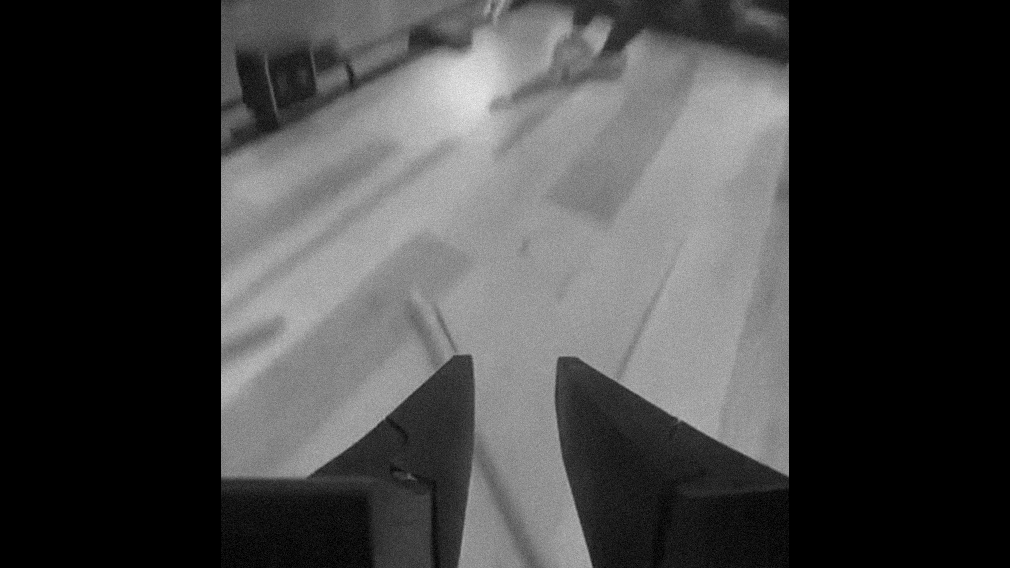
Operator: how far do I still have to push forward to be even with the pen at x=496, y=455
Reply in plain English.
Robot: Approx. 6.6 centimetres.
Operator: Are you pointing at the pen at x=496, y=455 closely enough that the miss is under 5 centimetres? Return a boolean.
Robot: false
